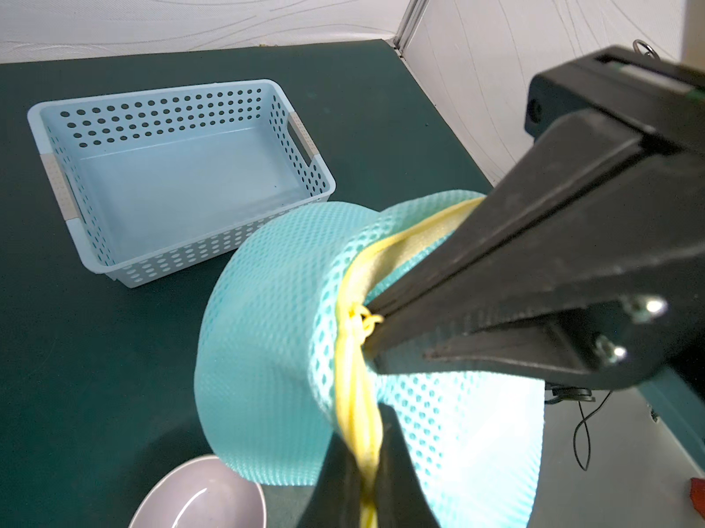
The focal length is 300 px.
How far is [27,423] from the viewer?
1.035 ft

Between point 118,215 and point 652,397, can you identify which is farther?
point 118,215

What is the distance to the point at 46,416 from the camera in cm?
32.2

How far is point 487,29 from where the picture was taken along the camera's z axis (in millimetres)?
621

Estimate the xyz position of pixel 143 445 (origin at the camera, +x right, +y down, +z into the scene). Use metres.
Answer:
(-0.222, 0.181, 0.336)

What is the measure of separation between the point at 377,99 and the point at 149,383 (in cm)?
63.7

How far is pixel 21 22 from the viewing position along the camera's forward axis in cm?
42.1

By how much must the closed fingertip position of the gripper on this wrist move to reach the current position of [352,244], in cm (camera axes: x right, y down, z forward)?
(-0.5, -5.3, -0.6)

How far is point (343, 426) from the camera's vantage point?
7.3 cm

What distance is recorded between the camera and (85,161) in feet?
1.352

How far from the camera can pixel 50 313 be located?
351 millimetres

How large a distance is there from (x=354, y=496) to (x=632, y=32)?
0.721 metres

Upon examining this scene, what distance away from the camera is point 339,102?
2.022ft

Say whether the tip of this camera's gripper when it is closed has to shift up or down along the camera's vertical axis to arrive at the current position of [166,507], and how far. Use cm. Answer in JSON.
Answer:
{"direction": "down", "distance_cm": 16.6}

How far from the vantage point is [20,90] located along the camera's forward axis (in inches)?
16.74

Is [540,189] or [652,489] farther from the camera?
[652,489]

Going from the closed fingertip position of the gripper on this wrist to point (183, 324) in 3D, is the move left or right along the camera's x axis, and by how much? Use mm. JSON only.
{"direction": "left", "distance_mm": 215}

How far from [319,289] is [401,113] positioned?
68.1cm

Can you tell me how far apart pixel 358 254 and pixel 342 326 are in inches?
0.80

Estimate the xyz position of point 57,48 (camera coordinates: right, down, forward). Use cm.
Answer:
(-44.4, -30.5, 46.3)

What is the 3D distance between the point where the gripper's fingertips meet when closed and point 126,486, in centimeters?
36.2

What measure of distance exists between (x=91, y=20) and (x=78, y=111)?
207mm

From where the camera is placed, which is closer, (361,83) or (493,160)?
(361,83)

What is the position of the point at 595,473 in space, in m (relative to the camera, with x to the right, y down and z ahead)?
(0.415, 0.334, 0.493)

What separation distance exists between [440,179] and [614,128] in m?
0.603

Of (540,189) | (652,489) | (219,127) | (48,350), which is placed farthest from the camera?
(652,489)

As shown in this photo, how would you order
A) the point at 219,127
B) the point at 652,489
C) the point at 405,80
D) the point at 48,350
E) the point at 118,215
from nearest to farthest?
the point at 48,350 < the point at 118,215 < the point at 219,127 < the point at 652,489 < the point at 405,80
